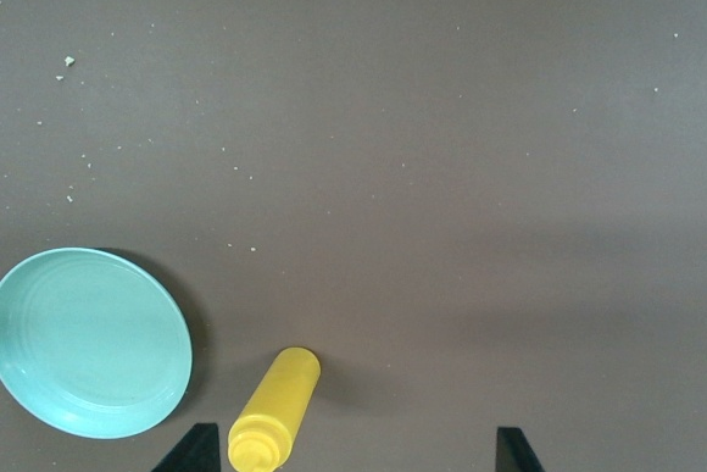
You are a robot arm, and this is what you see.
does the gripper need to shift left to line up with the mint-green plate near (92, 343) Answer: Yes.
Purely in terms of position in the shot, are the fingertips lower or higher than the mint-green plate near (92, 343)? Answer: Lower.
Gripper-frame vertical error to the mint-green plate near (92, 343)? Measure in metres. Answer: Down: 0.054 metres.
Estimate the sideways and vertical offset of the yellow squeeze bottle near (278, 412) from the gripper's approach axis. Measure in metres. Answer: Left: 0.076 metres, down: 0.076 metres.
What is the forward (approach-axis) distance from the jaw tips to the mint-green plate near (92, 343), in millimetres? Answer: 308 millimetres.
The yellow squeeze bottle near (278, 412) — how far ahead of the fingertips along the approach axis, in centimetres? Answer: 19.2 centimetres.
